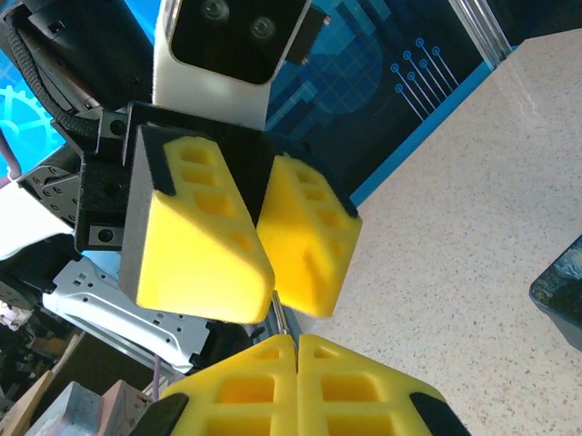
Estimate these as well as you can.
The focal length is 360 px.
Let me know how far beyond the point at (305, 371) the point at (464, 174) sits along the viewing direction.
19.5 in farther.
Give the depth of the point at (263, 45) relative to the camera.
I'd say 5.3 in.
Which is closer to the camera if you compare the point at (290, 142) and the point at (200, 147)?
The point at (200, 147) is closer.
